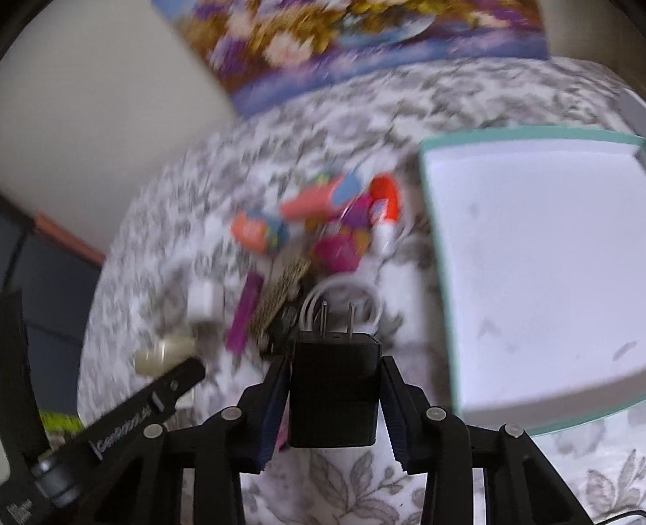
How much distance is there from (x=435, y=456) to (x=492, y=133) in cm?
24.4

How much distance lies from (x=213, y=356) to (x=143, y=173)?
27.78 inches

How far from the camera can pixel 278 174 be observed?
1.077 ft

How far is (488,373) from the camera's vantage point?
13.7 centimetres

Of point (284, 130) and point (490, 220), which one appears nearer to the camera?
point (490, 220)

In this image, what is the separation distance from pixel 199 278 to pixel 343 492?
0.28 m

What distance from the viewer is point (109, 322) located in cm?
41.9

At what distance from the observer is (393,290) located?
19.6cm

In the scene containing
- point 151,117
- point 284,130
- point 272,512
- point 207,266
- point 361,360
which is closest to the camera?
point 361,360

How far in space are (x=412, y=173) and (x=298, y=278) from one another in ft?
0.47

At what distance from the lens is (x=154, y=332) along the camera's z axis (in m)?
0.32

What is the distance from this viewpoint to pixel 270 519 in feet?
0.47

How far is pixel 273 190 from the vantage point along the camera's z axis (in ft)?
1.04

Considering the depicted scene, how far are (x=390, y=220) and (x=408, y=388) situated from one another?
0.14m

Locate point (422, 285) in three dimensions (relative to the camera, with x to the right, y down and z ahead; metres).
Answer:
(0.073, 0.016, 0.187)

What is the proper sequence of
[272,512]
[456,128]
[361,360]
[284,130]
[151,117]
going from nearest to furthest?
[361,360] → [272,512] → [456,128] → [284,130] → [151,117]

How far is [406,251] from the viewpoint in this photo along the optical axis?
206mm

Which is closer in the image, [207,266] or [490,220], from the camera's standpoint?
[490,220]

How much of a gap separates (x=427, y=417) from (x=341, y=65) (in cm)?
48.5

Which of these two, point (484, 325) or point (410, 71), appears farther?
point (410, 71)

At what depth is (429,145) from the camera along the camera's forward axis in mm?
209

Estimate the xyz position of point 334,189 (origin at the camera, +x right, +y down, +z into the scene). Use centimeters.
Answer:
(0.9, -5.5, 19.8)

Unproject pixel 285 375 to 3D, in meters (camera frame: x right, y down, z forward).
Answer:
(-0.016, 0.047, 0.104)
